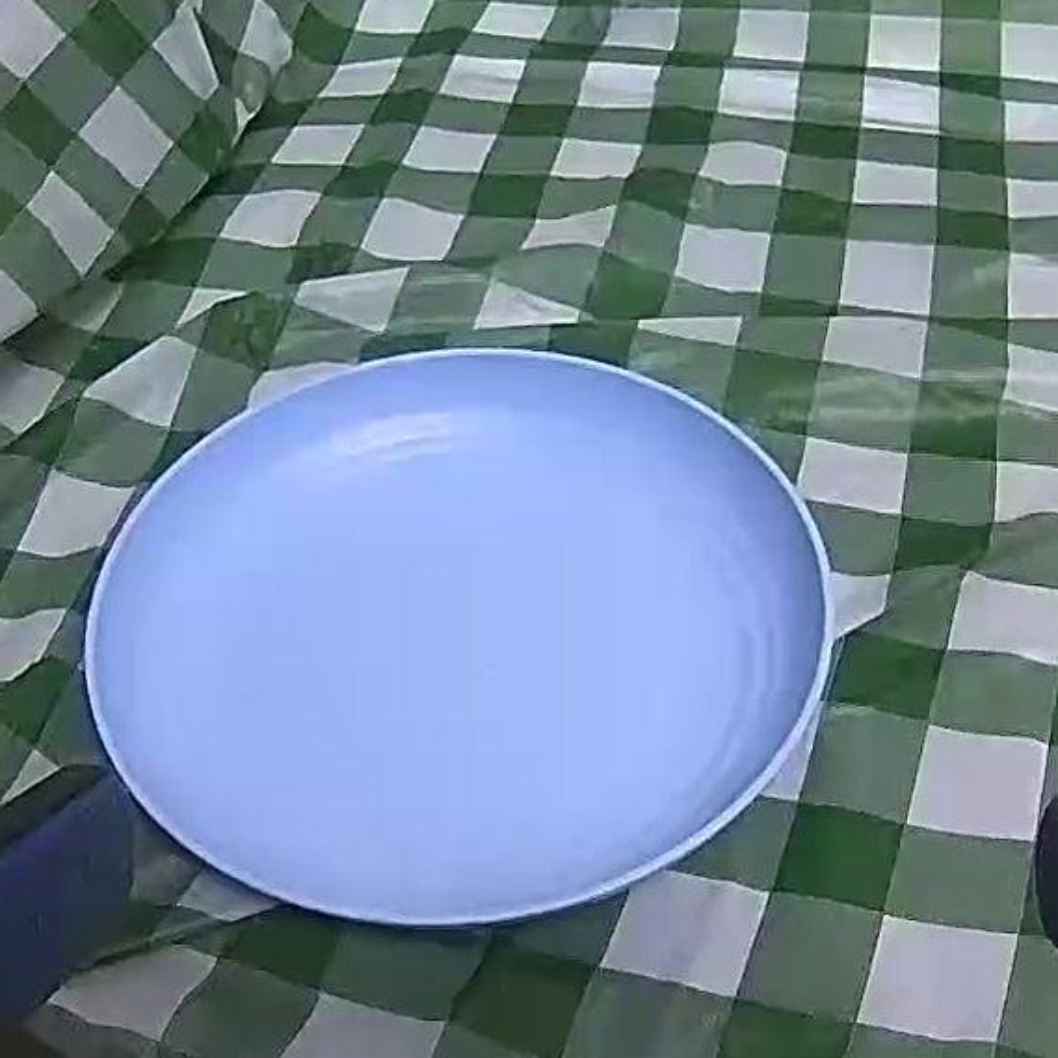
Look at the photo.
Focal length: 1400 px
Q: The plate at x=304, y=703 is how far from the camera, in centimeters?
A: 36.5 centimeters
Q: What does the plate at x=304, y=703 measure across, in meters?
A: 0.200 meters
